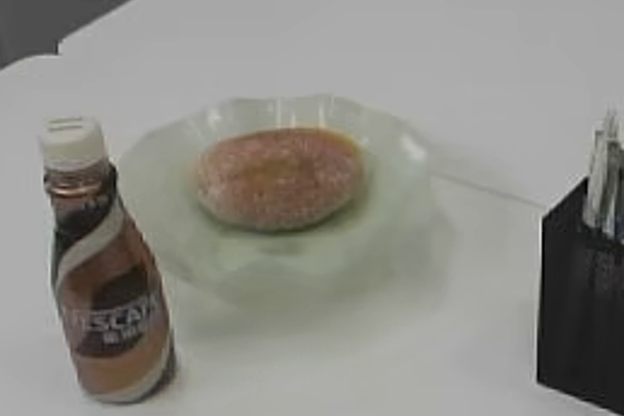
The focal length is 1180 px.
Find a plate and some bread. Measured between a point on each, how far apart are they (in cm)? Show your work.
Plate: pixel (247, 267), depth ≈ 76.8 cm
Bread: pixel (264, 182), depth ≈ 78.6 cm
Gap in the image plane ≈ 5.9 cm
Depth gap = 78.6 - 76.8 = 1.8 cm
Straight-line distance = √(gap in the image plane² + depth gap²) = √(5.9² + 1.8²) = 6.2 cm
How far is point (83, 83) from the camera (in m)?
1.022
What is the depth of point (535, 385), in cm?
68.0
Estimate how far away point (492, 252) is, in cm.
78.5
